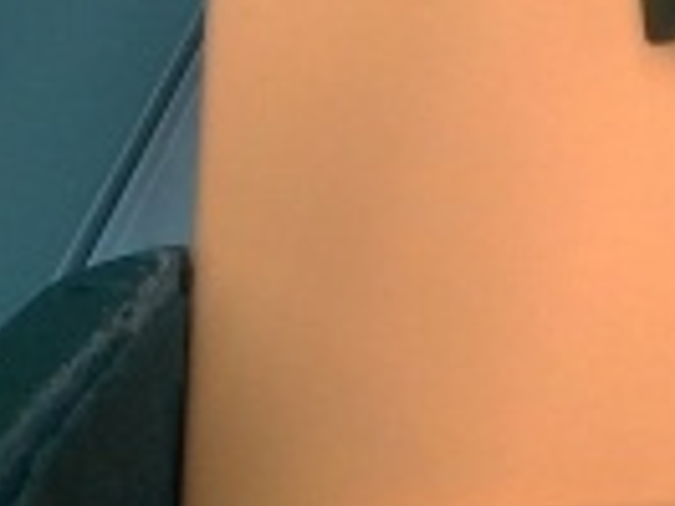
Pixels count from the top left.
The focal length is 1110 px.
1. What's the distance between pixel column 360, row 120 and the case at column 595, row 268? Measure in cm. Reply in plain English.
From pixel column 360, row 120 to the case at column 595, row 268 it is 2.3 centimeters.
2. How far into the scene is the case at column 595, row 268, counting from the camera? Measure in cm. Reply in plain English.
The estimated depth of the case at column 595, row 268 from the camera is 8.7 centimeters.
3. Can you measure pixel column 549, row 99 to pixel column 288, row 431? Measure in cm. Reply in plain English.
The real-world distance between pixel column 549, row 99 and pixel column 288, row 431 is approximately 3.4 centimeters.
